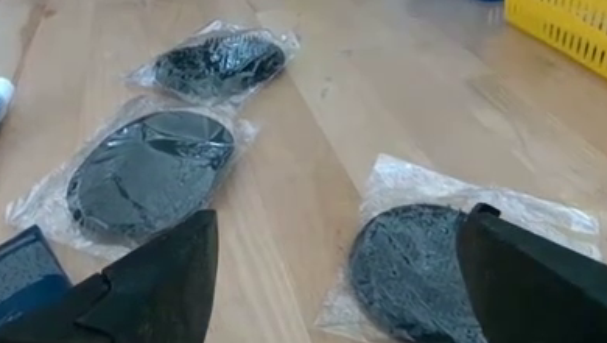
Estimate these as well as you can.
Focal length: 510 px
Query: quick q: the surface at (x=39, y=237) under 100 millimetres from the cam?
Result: No.
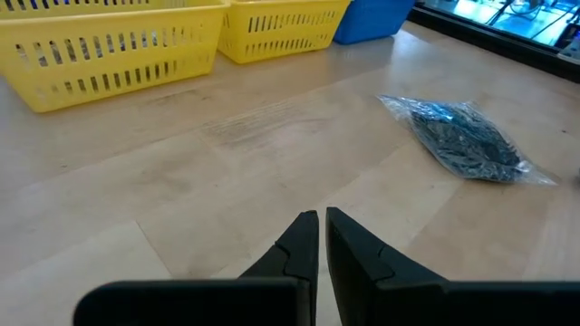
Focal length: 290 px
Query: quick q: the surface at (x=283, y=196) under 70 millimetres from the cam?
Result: No.
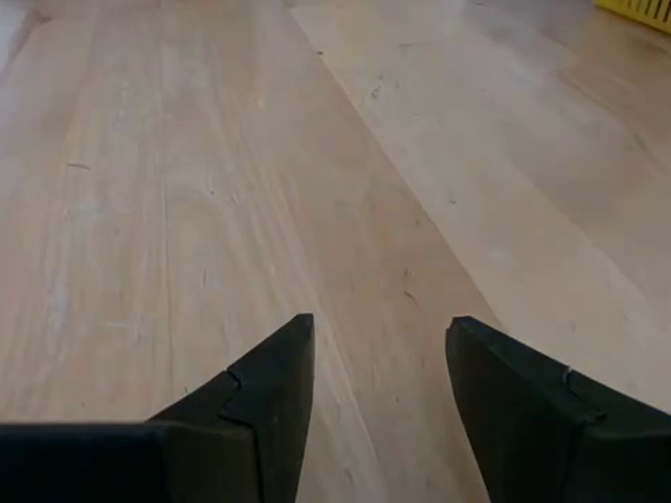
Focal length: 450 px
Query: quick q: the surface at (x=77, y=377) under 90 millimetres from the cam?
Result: No.
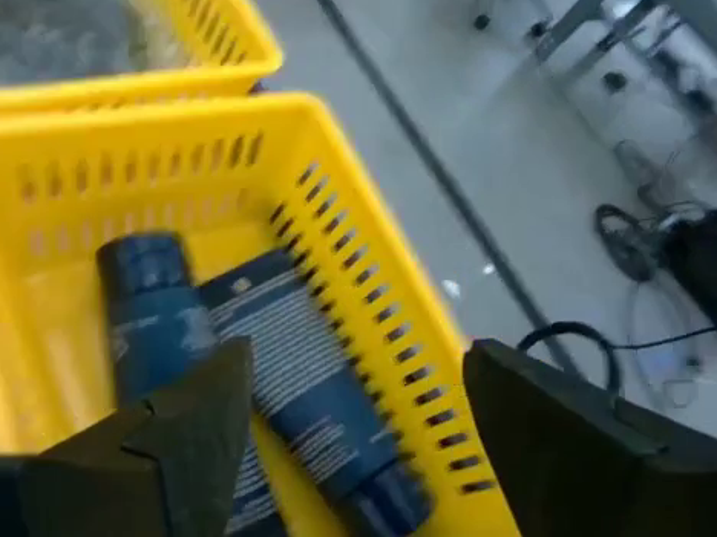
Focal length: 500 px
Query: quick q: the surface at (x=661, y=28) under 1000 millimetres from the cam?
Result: No.
